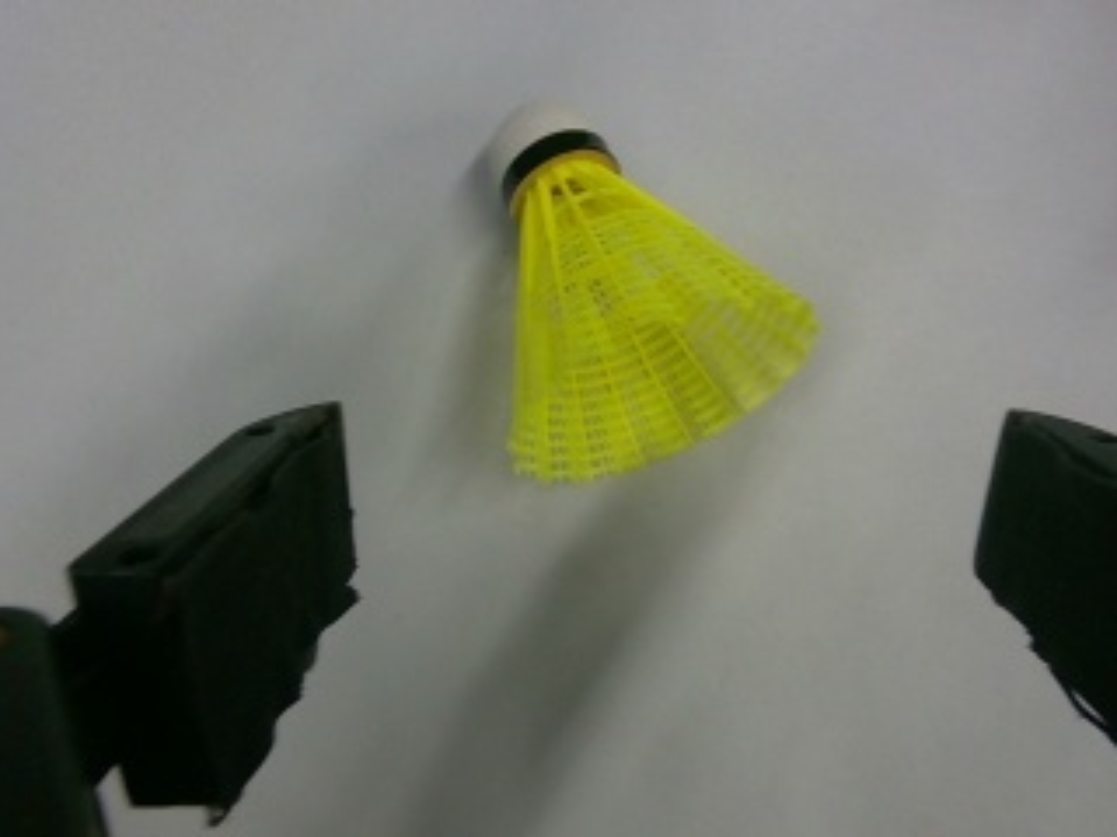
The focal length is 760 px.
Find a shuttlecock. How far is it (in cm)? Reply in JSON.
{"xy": [637, 315], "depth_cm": 16.4}
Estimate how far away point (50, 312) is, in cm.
17.3
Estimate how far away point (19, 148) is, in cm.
17.7
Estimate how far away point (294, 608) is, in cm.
8.2
